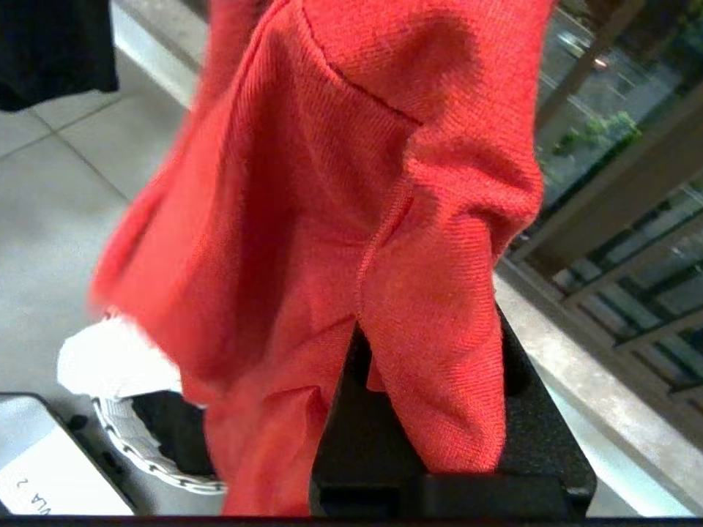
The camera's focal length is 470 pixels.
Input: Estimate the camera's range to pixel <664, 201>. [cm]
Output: 65.1 cm
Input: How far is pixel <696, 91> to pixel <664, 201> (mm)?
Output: 174 mm
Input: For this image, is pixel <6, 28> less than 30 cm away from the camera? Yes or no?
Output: no
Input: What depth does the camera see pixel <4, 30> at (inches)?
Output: 20.4 in
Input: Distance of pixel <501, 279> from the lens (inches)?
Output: 34.0 in
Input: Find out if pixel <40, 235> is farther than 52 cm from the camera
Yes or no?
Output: yes
